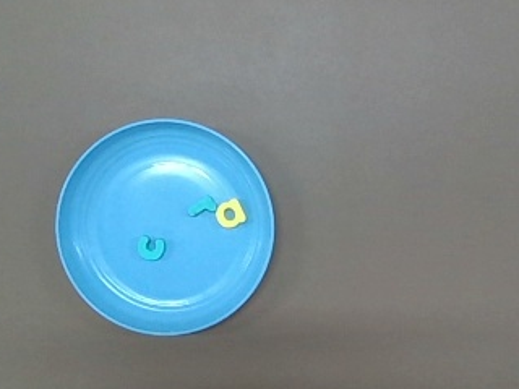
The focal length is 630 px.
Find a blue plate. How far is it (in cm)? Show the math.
Position in the image: (162, 271)
Endpoints: (55, 226), (273, 226)
Apparent size = 273 - 55 = 218 px
Actual size ≈ 19.7 cm
Depth = focal length × actual size / apparent size = 630 × 19.7 / 218 = 56.9 cm
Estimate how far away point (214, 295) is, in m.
0.58
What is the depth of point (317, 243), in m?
0.60
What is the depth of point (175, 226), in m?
0.59
